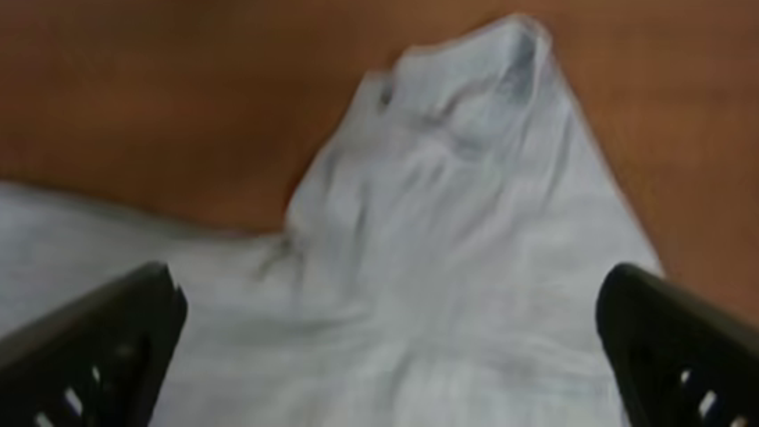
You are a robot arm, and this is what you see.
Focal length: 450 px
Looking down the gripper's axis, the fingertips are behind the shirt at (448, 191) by 16.7 cm.
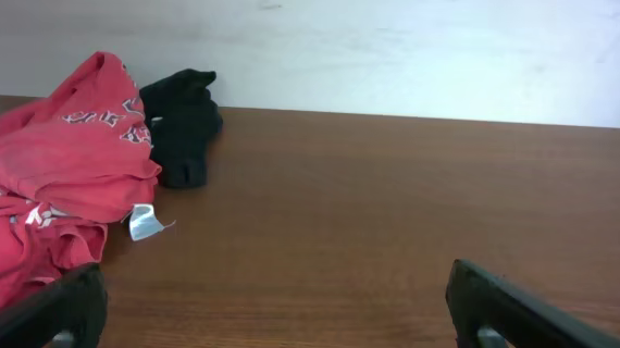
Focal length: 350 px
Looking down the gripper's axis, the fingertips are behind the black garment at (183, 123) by 37.1 cm.
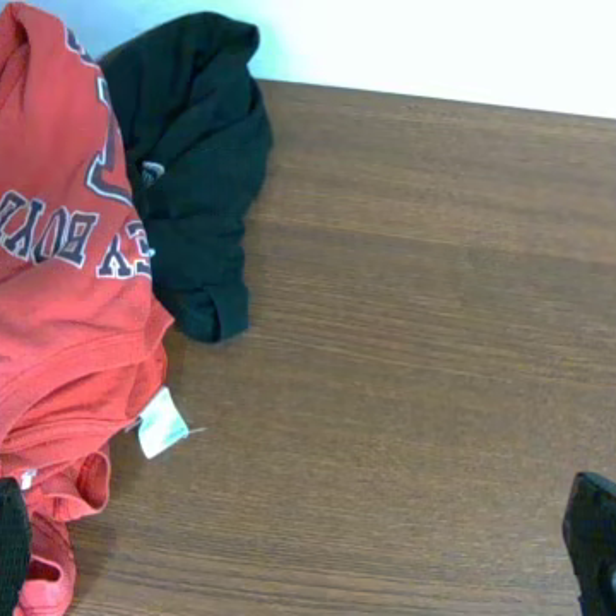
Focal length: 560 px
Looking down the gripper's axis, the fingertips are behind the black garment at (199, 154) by 35.1 cm.
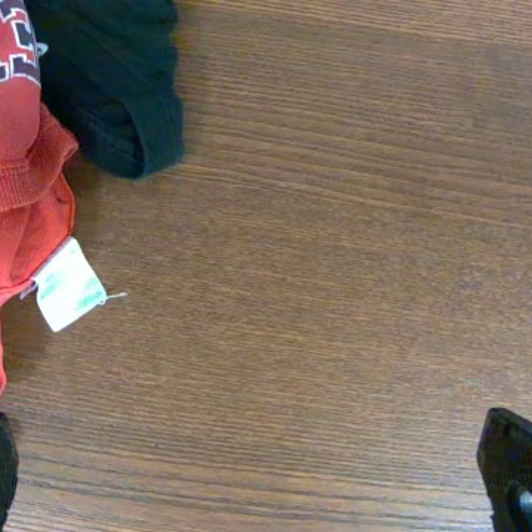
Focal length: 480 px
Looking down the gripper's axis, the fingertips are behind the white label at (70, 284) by 14.3 cm.
